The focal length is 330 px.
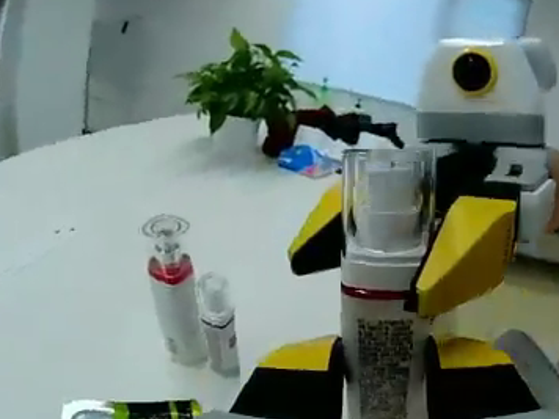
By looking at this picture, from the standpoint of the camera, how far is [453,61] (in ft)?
0.504

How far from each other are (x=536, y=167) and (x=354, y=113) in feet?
4.801

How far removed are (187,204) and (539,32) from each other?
88.87 inches

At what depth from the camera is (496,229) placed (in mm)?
84

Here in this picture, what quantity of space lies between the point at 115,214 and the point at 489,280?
0.668 m

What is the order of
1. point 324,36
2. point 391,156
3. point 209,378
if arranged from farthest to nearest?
point 324,36, point 209,378, point 391,156

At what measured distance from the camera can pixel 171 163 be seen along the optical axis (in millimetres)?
905

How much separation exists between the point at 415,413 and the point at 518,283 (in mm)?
2303

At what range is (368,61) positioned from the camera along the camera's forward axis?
1977 millimetres

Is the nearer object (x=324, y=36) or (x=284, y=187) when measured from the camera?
(x=284, y=187)

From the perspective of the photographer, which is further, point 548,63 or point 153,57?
point 153,57

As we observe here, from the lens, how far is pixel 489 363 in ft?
0.235

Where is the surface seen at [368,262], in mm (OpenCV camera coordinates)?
(23, 14, 85)

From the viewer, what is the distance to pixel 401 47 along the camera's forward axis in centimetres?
186.3

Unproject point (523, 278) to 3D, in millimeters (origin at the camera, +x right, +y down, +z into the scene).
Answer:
(1656, 517, 1815)

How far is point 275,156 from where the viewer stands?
3.493 ft

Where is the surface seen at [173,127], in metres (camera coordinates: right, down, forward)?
(-0.441, -0.313, 1.266)

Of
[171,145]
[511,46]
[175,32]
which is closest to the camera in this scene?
[511,46]

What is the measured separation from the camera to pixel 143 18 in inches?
96.66

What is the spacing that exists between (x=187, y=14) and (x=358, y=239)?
2.837 metres

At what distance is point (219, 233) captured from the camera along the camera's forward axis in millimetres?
615

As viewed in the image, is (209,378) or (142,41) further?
(142,41)

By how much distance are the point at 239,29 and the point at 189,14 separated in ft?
1.705
